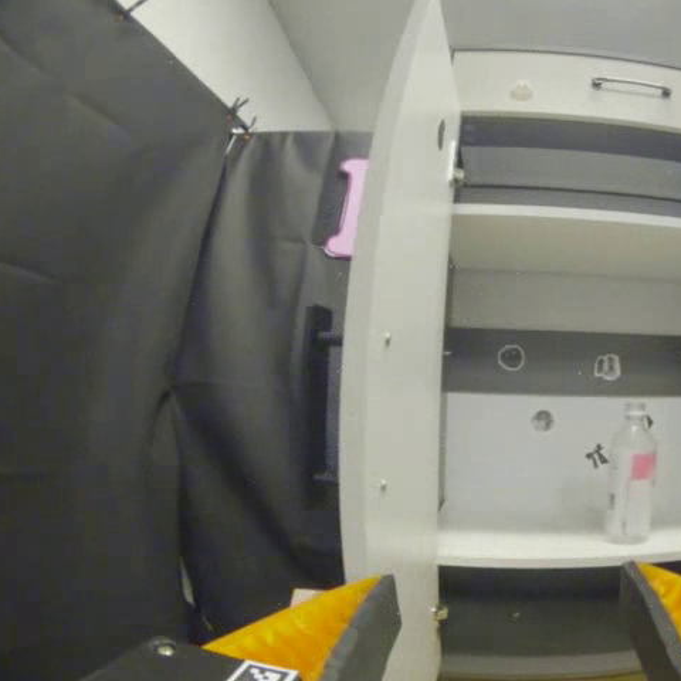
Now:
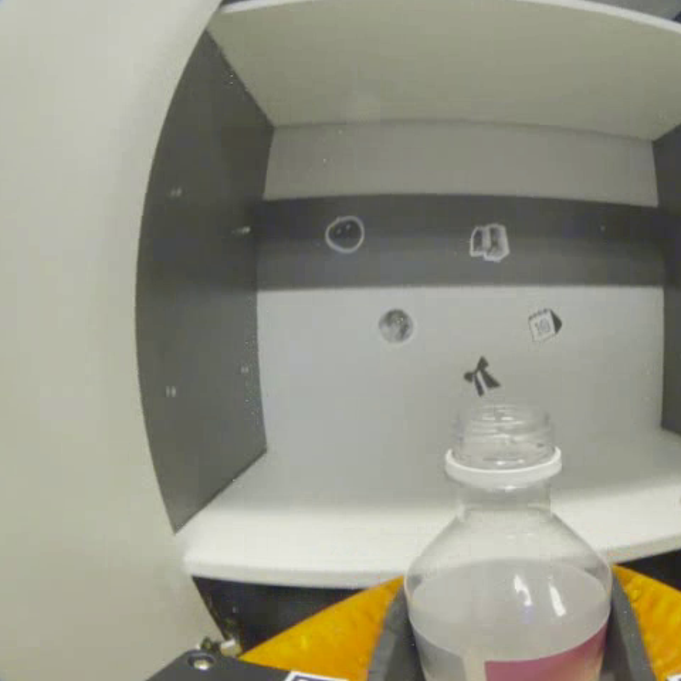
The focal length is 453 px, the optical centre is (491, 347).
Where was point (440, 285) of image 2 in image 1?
[573, 395]
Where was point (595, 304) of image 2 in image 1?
[676, 409]
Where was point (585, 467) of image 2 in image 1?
[664, 513]
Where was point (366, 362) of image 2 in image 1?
[522, 444]
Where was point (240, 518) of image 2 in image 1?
[457, 534]
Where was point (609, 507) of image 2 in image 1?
[672, 535]
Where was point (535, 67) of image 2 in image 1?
[642, 251]
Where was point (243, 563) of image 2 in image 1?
[465, 557]
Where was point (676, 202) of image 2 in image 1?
out of view
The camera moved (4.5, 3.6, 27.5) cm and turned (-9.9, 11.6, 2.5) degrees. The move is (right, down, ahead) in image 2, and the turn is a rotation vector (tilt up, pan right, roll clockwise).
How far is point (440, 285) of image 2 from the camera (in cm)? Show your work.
Match in image 1: (573, 395)
Lens distortion: too large to triangulate
Depth ~ 51.7 cm
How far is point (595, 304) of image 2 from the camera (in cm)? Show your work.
Match in image 1: (676, 409)
Lens distortion: too large to triangulate
Depth ~ 55.7 cm
